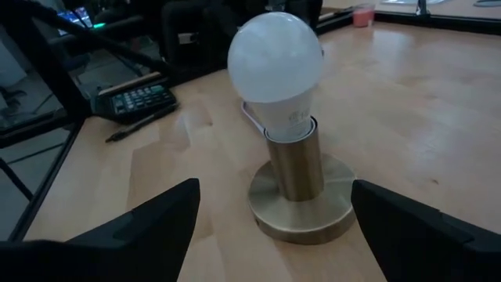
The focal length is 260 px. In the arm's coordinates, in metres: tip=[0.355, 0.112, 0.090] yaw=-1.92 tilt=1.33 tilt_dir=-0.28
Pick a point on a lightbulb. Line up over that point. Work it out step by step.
Lightbulb: pixel (275, 62)
Where the gripper would land: below the picture
Offset right in the picture ~ 0.011 m
Offset up in the picture ~ 0.065 m
Picture right, in the arm's axes = (cos(yaw), sin(yaw)) = (cos(-1.92), sin(-1.92)) = (-0.342, -0.940)
Picture up, in the arm's axes = (-sin(yaw), cos(yaw)) = (0.940, -0.342)
Move = offset right * picture right + offset up * picture up = 0.011 * (-0.342, -0.940) + 0.065 * (0.940, -0.342) = (0.057, -0.033) m
Goal = tip + move = (0.355, 0.112) + (0.057, -0.033) = (0.412, 0.079) m
Distance to move = sqrt(0.057**2 + (-0.033)**2) = 0.066 m
Lined up before the move (within 0.02 m)? 0.066 >= 0.02, so no
